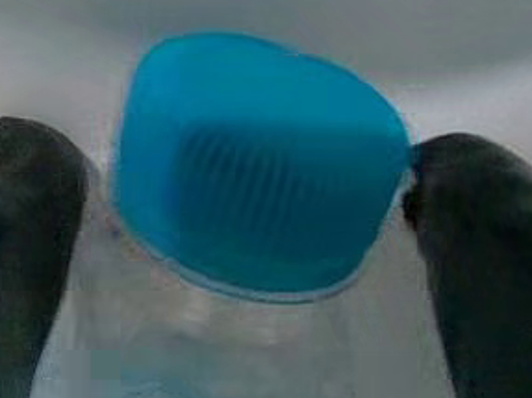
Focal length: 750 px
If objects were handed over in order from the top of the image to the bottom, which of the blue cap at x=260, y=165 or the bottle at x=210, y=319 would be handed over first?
the blue cap

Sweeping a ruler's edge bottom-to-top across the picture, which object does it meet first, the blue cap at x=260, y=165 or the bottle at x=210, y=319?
the bottle

